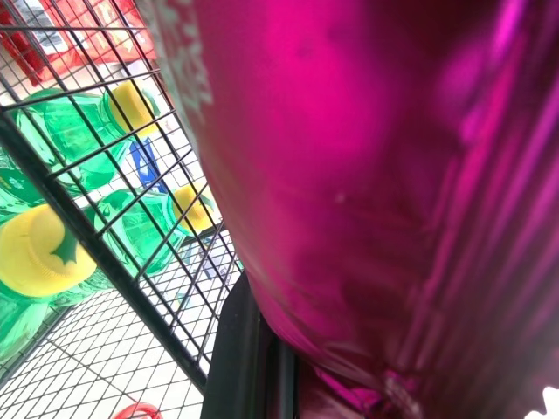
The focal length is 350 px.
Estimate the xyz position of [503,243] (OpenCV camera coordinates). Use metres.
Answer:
(0.033, 0.005, 0.049)

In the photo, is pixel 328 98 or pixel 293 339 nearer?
pixel 328 98

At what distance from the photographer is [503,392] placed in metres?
0.064

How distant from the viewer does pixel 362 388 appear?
69 millimetres

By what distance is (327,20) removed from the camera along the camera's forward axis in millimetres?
39

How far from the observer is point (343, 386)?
69 millimetres

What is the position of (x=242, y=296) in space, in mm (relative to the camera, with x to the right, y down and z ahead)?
(-7, 19, 73)

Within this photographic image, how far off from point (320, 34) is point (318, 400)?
0.209 feet

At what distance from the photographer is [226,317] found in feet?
0.231

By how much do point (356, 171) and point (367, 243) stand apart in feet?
0.042

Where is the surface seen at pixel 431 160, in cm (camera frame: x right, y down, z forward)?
(2.1, -0.6, 4.5)

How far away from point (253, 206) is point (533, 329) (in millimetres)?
50

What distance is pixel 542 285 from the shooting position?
5.1cm

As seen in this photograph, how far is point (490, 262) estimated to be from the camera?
0.168 ft

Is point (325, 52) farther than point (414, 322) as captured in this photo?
No

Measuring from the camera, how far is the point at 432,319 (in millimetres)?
60

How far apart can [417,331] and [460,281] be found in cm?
1.4

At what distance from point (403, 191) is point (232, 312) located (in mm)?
42

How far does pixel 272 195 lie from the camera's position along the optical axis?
53mm

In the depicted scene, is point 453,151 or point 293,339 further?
point 293,339
